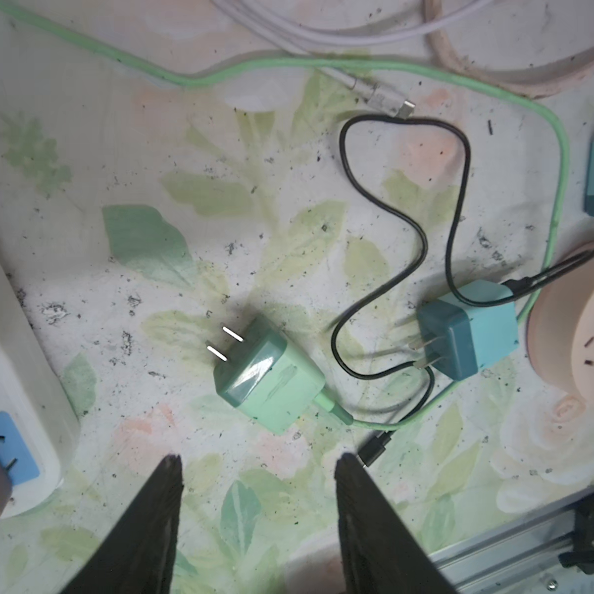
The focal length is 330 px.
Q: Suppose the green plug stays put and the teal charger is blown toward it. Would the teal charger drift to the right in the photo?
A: No.
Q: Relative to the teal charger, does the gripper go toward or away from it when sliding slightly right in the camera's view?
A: Toward.
